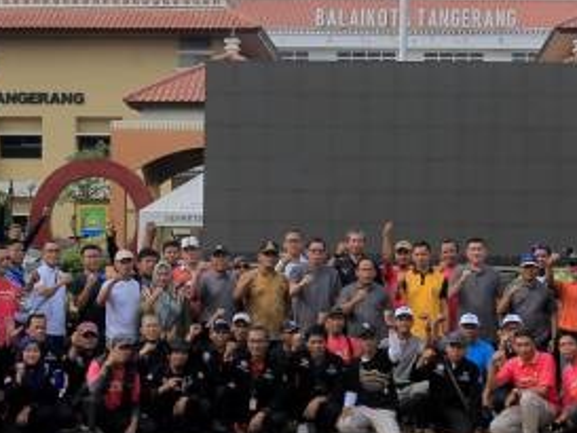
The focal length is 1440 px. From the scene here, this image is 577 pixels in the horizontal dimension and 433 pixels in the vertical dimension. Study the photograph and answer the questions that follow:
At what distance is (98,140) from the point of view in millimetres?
43591

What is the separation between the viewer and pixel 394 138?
18.7 meters

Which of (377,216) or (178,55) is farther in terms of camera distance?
(178,55)

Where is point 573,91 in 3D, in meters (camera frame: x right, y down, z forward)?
(3.70, -1.61, 18.43)

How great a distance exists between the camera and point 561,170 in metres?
18.4

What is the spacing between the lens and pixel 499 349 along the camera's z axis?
40.1 ft

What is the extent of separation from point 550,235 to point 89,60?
27.0m

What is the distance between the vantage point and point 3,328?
12.6 metres

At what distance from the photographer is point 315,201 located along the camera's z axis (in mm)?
18728

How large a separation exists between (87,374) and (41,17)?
32380 millimetres

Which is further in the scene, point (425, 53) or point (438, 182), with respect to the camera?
point (425, 53)

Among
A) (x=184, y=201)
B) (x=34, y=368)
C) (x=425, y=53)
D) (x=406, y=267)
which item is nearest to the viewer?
(x=34, y=368)

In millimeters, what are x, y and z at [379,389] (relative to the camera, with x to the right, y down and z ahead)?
(750, 1417, 11884)

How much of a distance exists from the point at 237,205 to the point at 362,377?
7.19 meters

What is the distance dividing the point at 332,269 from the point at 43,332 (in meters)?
2.71

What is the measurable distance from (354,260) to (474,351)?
1.81 metres

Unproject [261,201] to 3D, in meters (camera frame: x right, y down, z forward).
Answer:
(-0.35, -0.20, 18.80)

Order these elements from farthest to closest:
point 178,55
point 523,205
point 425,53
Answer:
1. point 425,53
2. point 178,55
3. point 523,205

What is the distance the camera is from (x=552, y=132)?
18388mm

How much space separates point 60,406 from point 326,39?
139 ft

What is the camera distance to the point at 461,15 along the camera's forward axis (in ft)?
173

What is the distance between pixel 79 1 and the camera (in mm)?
43195

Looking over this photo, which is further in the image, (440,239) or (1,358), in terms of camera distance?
(440,239)
